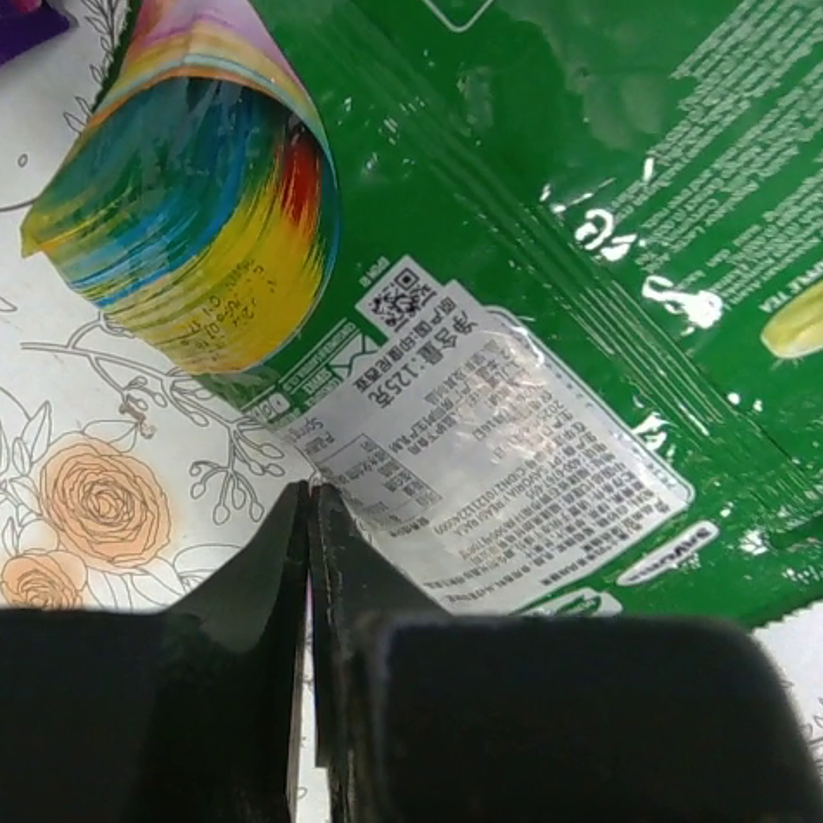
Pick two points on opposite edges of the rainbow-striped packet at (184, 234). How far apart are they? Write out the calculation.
Real size: about 5.4 cm
Opposite edges: (134, 336), (278, 47)
Size in pixels = sqrt((278 - 134)^2 + (336 - 47)^2) = 323 px
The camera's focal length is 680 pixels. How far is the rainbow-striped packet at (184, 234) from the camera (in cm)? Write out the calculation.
Depth = focal length * real size / size in pixels = 680 * 5.4 / 323 = 11.4 cm
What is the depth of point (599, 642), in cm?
3.3
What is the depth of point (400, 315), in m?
0.109
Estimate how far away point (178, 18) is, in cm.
10.1
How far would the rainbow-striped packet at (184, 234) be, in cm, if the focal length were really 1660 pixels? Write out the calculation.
Depth = focal length * real size / size in pixels = 1660 * 5.4 / 323 = 27.8 cm
